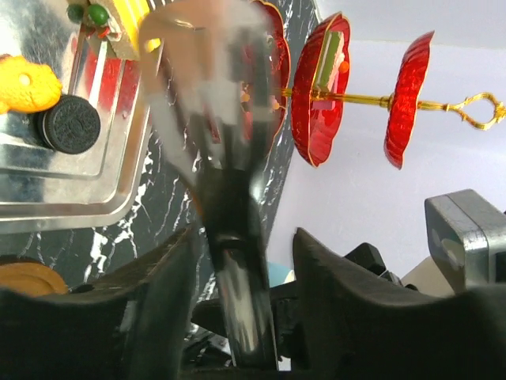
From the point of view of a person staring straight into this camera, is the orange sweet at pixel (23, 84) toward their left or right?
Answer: Right.
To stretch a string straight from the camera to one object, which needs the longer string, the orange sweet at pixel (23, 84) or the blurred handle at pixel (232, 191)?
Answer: The orange sweet.
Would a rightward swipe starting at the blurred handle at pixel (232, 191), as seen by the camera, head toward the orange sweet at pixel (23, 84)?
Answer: No.
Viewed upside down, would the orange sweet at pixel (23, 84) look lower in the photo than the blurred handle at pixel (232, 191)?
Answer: Yes.
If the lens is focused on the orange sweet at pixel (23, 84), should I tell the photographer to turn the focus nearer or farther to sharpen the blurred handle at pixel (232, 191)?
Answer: Nearer.
